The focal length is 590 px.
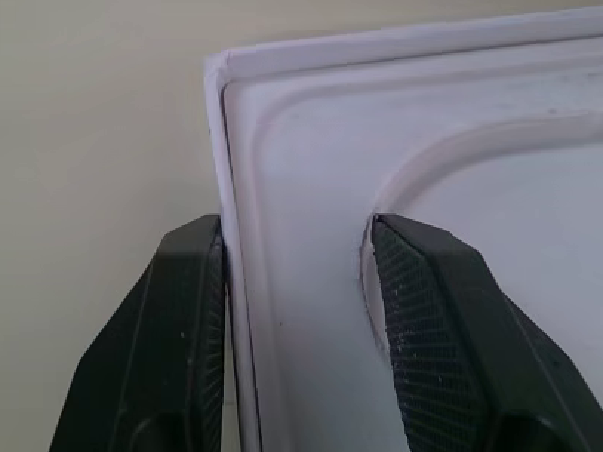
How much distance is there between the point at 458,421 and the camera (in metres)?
0.066

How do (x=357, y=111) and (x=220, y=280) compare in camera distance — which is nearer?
(x=220, y=280)

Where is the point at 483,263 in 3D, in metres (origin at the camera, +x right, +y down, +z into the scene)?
(0.023, 0.005, 0.077)

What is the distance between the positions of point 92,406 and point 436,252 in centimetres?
4.5

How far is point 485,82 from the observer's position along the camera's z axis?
0.117 meters

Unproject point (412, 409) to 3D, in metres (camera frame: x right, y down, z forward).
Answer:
(0.015, 0.025, 0.081)

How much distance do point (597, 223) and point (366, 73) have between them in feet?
0.169

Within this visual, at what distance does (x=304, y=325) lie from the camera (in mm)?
100

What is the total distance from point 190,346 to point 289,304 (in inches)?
1.46

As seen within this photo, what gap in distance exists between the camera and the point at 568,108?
0.384 ft

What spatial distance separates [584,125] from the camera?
0.117 metres

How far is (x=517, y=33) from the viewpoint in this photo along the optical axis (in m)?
0.121

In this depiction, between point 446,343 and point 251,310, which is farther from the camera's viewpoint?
point 251,310

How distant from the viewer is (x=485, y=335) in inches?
2.61

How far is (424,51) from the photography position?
0.388 ft

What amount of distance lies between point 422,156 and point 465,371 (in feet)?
0.184

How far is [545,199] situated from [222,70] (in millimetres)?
67

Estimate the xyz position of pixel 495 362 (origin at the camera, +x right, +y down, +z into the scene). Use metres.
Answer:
(0.020, 0.014, 0.064)

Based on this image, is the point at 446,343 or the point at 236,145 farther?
the point at 236,145

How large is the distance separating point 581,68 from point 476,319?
0.075 m

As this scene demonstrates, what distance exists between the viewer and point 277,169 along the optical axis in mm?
108
